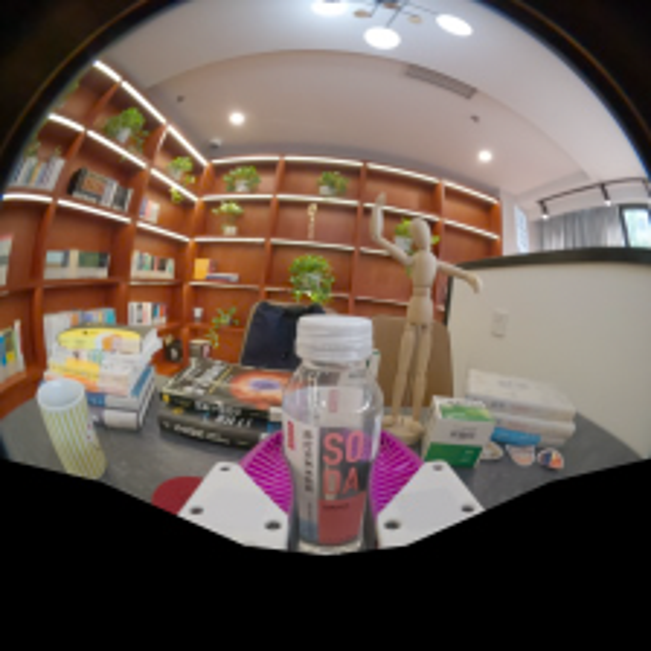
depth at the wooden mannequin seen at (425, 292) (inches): 13
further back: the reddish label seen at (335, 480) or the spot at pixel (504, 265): spot at pixel (504, 265)
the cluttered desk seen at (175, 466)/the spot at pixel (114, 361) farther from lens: spot at pixel (114, 361)
